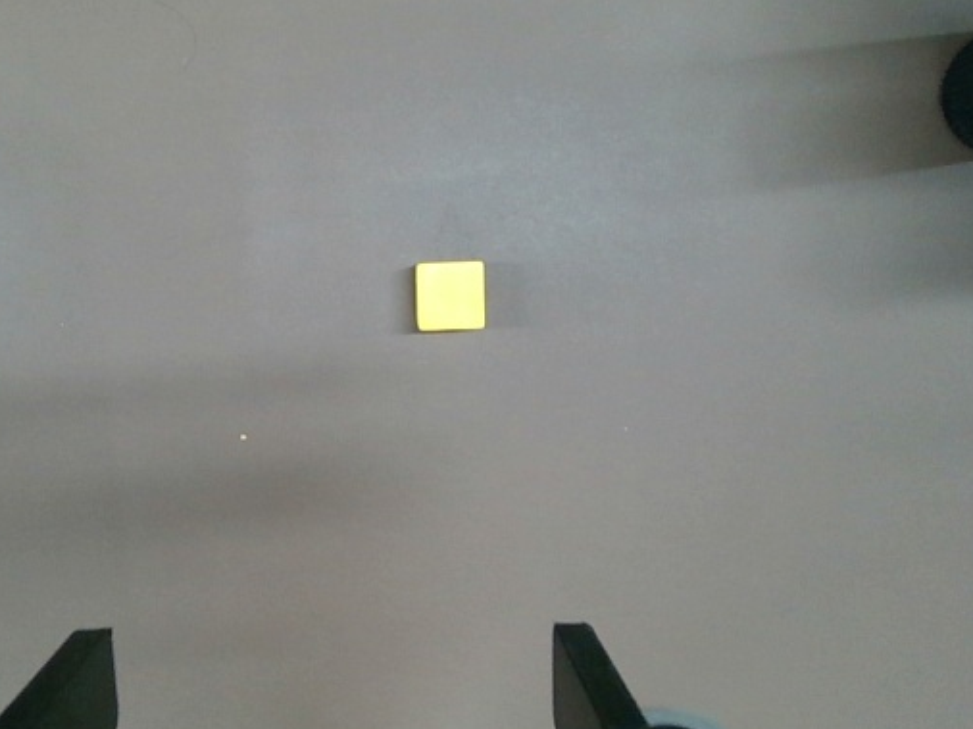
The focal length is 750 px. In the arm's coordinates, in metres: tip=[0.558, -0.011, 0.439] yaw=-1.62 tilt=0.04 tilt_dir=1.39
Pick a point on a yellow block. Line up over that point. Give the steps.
Yellow block: pixel (449, 287)
Going straight down, the gripper lands at: (385, 381)
Offset right in the picture ≈ 0.049 m
Offset up in the picture ≈ 0.076 m
Picture right, in the arm's axes = (cos(yaw), sin(yaw)) = (cos(-1.62), sin(-1.62)) = (-0.049, -0.999)
Picture up, in the arm's axes = (-sin(yaw), cos(yaw)) = (0.999, -0.049)
Move = offset right × picture right + offset up × picture up = 0.049 × (-0.049, -0.999) + 0.076 × (0.999, -0.049) = (0.074, -0.053) m
Goal = tip + move = (0.558, -0.011) + (0.074, -0.053) = (0.632, -0.064) m
Distance to move = √(0.074² + (-0.053)²) = 0.091 m
Already lined up (within 0.02 m)? 0.091 ≥ 0.02, so no
